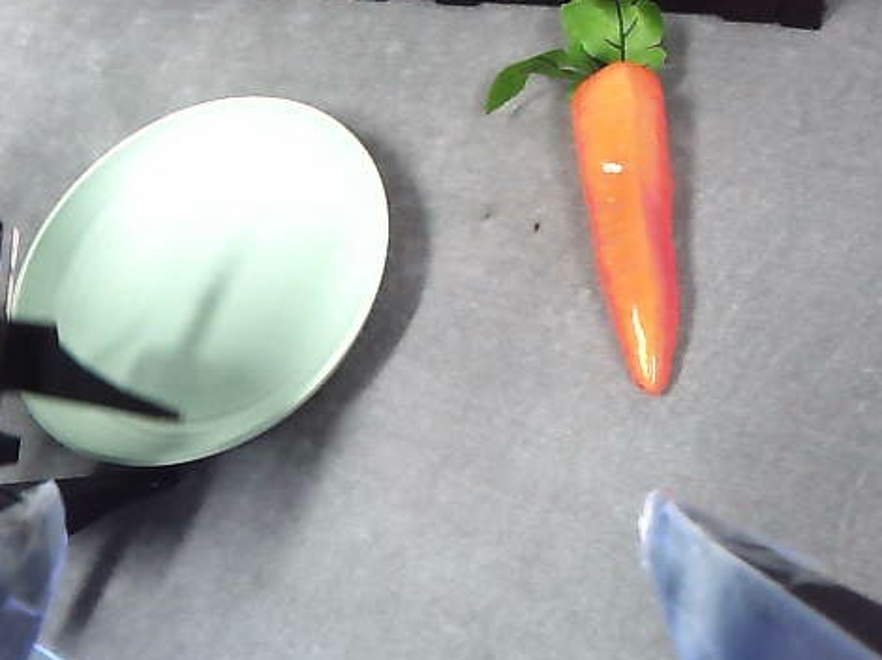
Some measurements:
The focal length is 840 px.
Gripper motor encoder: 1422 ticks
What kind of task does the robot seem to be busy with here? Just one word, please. Manipulation
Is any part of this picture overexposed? Yes, the upper part of the pale green dish is washed out to nearly white by bright light.
sideways and vertical correction to aim the gripper at the carrot at (627, 214) in metres? Right by 0.104 m, up by 0.003 m
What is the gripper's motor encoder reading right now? 1422 ticks
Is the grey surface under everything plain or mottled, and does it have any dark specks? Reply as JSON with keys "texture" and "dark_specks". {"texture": "mottled", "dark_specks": true}
The plate at (216, 263) — how far ahead of the fingertips along the approach axis in metres? About 0.299 m
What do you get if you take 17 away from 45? Taking 17 away from 45 leaves 28.
